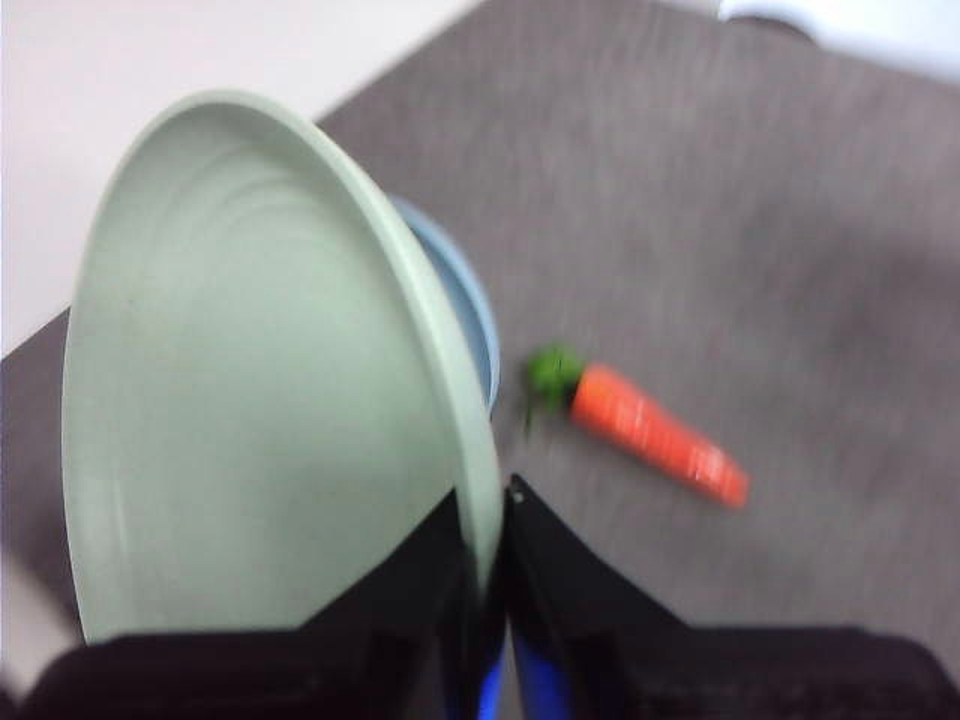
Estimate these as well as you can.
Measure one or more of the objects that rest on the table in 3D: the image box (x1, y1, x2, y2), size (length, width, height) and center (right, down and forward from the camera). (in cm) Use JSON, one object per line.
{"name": "orange toy carrot", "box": [526, 345, 748, 507], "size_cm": [17.7, 4.4, 3.3], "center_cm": [11.4, 4.6, 50.0]}

